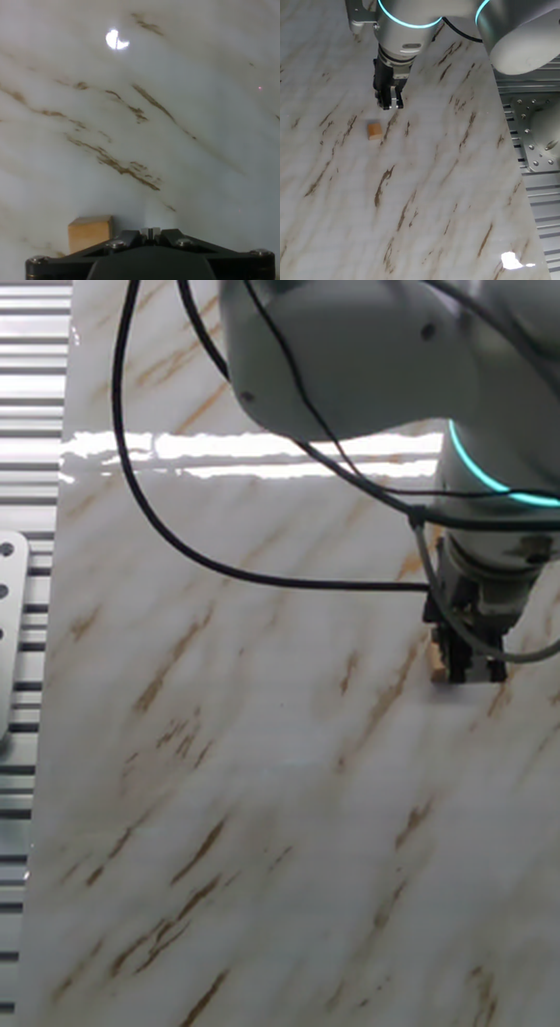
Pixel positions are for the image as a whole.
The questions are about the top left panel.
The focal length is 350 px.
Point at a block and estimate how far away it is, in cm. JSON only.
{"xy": [90, 232], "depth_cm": 25.5}
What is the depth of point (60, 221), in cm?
28.3
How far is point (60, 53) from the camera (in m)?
0.292
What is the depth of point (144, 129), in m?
0.290
